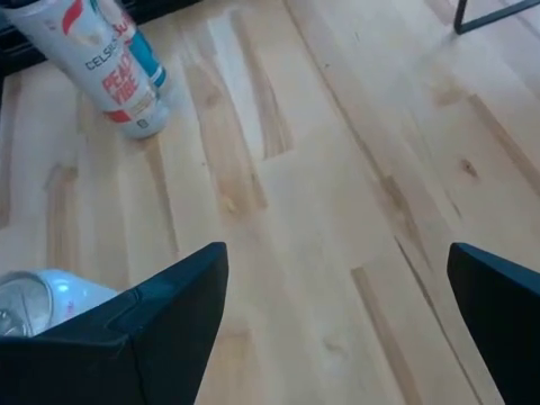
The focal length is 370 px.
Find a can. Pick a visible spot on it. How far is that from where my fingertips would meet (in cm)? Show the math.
Where the fingertips would meet: at (348, 264), depth ≈ 10.9 cm
Can: at (63, 26), depth ≈ 27.3 cm
Forward = object depth − fingertip depth = 27.3 − 10.9 = 16.4 cm
Right of the fingertips ≈ -19.8 cm
Down from the fingertips ≈ -15.0 cm
Distance = √(forward² + right² + down²) = √(16.4² + (-19.8)² + (-15.0)²) = 29.8 cm
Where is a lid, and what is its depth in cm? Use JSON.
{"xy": [6, 309], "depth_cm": 18.5}
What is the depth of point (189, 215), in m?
0.337
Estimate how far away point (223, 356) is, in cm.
27.6
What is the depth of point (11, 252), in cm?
34.9
